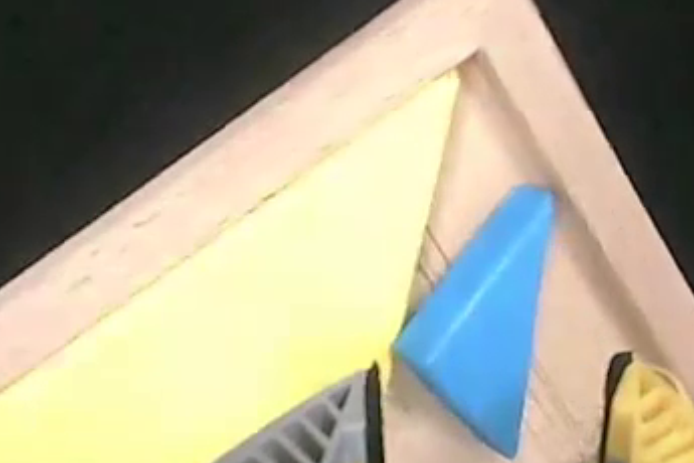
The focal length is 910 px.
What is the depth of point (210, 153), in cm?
13.5
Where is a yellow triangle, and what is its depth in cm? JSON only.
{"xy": [292, 300], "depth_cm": 14.5}
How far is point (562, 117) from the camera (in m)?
0.150
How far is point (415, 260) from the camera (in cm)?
15.0
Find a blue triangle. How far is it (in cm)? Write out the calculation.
Location: (465, 343)
Edges: (424, 305), (533, 323)
Apparent span = sqrt((533 - 424)^2 + (323 - 305)^2) = 110 px
Physical span: about 1.9 cm
Depth = focal length * physical span / apparent span = 910 * 1.9 / 110 = 15.7 cm
